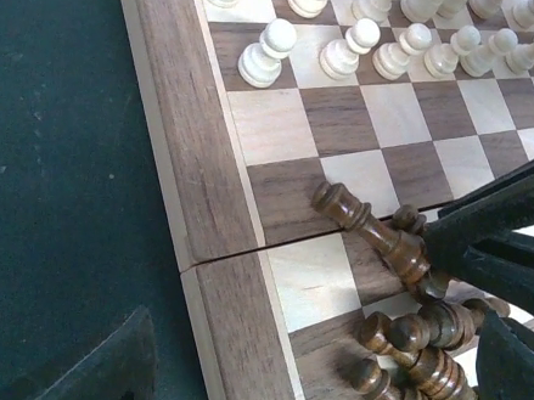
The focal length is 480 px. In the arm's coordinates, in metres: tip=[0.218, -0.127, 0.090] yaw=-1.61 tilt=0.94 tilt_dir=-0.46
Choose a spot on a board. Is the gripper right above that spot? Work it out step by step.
Board: pixel (280, 286)
Where the gripper would land: (222, 349)
Offset right in the picture ≈ 0.018 m
Offset up in the picture ≈ 0.021 m
Picture right, in the arm's axes = (cos(yaw), sin(yaw)) = (cos(-1.61), sin(-1.61)) = (-0.039, -0.999)
Picture up, in the arm's axes = (-sin(yaw), cos(yaw)) = (0.999, -0.039)
Move = offset right × picture right + offset up × picture up = 0.018 × (-0.039, -0.999) + 0.021 × (0.999, -0.039) = (0.020, -0.019) m
Goal = tip + move = (0.218, -0.127) + (0.020, -0.019) = (0.238, -0.146) m
Length of the move = √(0.020² + (-0.019)²) = 0.028 m
Lined up (within 0.02 m)? 0.028 ≥ 0.02, so no
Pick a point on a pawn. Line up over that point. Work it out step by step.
Pawn: pixel (339, 57)
Where the gripper would land: (222, 349)
Offset right in the picture ≈ 0.036 m
Offset up in the picture ≈ 0.111 m
Picture right, in the arm's axes = (cos(yaw), sin(yaw)) = (cos(-1.61), sin(-1.61)) = (-0.039, -0.999)
Picture up, in the arm's axes = (-sin(yaw), cos(yaw)) = (0.999, -0.039)
Move = offset right × picture right + offset up × picture up = 0.036 × (-0.039, -0.999) + 0.111 × (0.999, -0.039) = (0.109, -0.040) m
Goal = tip + move = (0.218, -0.127) + (0.109, -0.040) = (0.327, -0.167) m
Length of the move = √(0.109² + (-0.040)²) = 0.116 m
Already lined up (within 0.02 m)? 0.116 ≥ 0.02, so no
